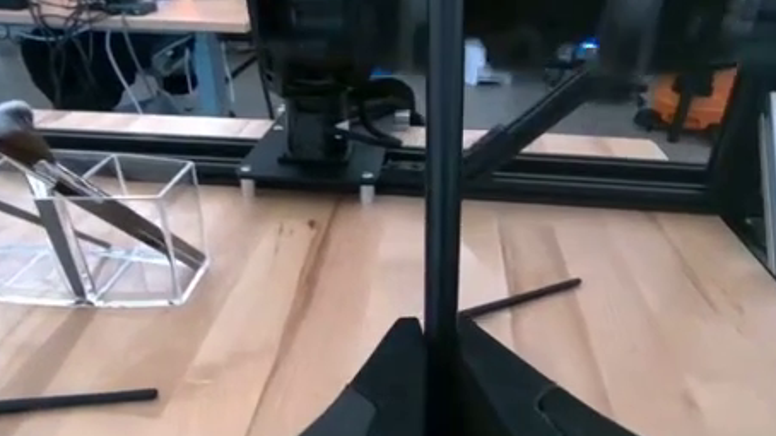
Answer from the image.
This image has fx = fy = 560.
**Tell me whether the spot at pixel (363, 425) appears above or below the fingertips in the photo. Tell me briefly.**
The spot at pixel (363, 425) appears below the fingertips in the photo.

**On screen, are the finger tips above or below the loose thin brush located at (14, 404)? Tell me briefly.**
In the image, the finger tips are above the loose thin brush located at (14, 404).

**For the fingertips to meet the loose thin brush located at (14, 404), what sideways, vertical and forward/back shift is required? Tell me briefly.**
I'd say 20.1 centimetres to the left, 11.5 centimetres down and 14.0 centimetres forward.

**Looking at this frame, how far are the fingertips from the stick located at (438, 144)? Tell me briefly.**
The gap is 4.3 centimetres.

